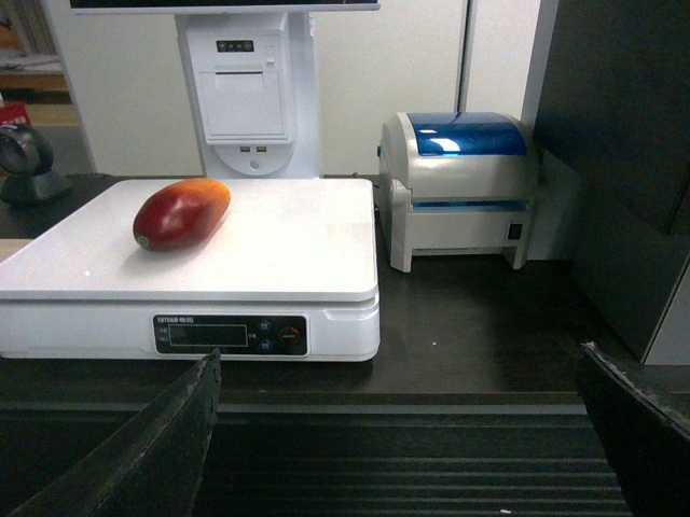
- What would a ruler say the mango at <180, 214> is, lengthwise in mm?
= 95
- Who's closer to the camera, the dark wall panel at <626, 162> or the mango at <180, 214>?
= dark wall panel
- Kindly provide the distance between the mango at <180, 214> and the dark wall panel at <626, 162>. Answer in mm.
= 367
